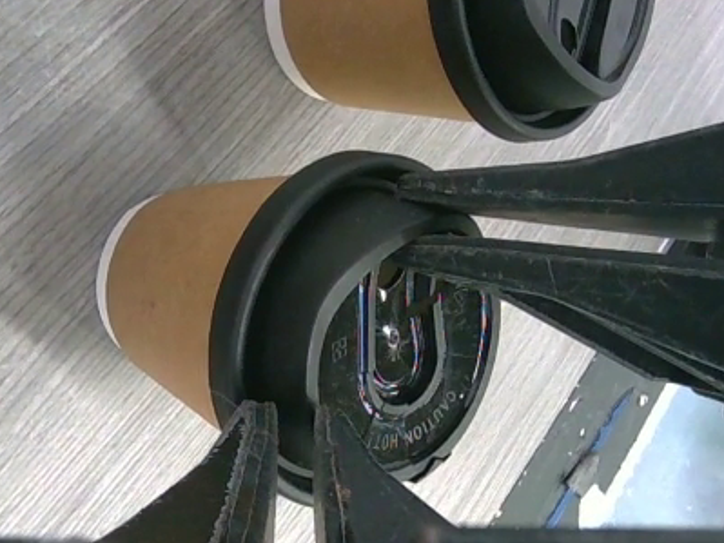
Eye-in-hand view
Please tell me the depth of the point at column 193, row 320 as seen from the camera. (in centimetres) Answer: About 15.6 centimetres from the camera.
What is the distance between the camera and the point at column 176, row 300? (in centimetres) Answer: The depth is 16.3 centimetres.
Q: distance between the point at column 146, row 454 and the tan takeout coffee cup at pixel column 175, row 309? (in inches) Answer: It's about 3.9 inches.
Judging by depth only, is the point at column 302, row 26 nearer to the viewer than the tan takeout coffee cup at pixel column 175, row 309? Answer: No
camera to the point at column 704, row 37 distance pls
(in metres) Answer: Around 0.515 metres.
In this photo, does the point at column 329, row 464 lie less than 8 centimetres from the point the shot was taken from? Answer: No
